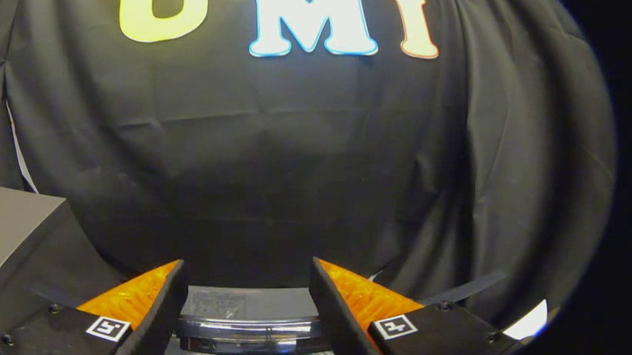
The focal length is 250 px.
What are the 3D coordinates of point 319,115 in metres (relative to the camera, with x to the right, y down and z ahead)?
(0.015, -0.201, 0.709)

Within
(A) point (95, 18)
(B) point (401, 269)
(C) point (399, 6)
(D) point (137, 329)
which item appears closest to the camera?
(D) point (137, 329)

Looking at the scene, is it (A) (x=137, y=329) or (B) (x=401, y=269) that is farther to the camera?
(B) (x=401, y=269)

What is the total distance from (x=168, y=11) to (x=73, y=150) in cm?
60.3

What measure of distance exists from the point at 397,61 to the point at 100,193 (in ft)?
3.63

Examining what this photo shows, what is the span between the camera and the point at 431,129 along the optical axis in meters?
0.85

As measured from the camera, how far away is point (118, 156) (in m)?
0.61

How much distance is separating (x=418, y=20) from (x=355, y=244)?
97.7 centimetres

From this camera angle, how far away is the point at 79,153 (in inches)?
21.43

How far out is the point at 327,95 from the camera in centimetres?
68.8

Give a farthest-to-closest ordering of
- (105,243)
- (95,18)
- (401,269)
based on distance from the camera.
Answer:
(401,269) → (105,243) → (95,18)

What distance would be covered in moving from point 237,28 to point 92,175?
716mm

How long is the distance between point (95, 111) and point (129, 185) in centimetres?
30.7

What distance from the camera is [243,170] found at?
728 mm

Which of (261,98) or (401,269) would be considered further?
(401,269)

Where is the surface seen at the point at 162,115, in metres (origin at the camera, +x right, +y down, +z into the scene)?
(-0.430, -0.205, 0.603)

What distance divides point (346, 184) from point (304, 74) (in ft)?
1.36

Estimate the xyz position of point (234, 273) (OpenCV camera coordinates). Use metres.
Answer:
(-0.307, 0.454, 0.918)

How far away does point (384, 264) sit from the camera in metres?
1.12

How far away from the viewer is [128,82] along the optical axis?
526 mm

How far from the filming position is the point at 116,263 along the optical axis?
0.76 metres

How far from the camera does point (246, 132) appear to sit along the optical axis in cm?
68.3

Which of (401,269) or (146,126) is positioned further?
(401,269)
